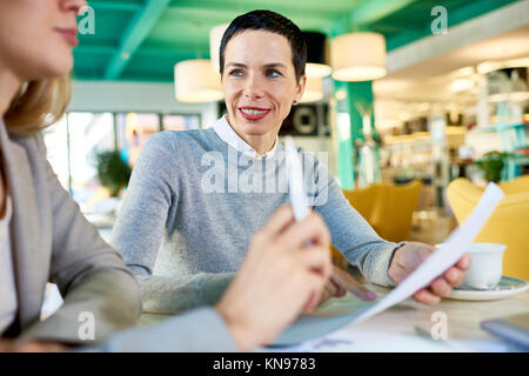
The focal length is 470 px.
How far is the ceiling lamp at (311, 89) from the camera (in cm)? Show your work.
Endpoints: (311, 78), (311, 103)
Physical span ~ 28.0 cm
Span in pixels = 103 - 78 = 25 px
Depth = focal length * physical span / span in pixels = 470 * 28.0 / 25 = 526.4 cm
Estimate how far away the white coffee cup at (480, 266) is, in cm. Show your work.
Endpoints: (486, 242), (479, 289)
Physical span ~ 8.8 cm
Span in pixels = sqrt((486 - 479)**2 + (289 - 242)**2) = 48 px
Depth = focal length * physical span / span in pixels = 470 * 8.8 / 48 = 86.2 cm
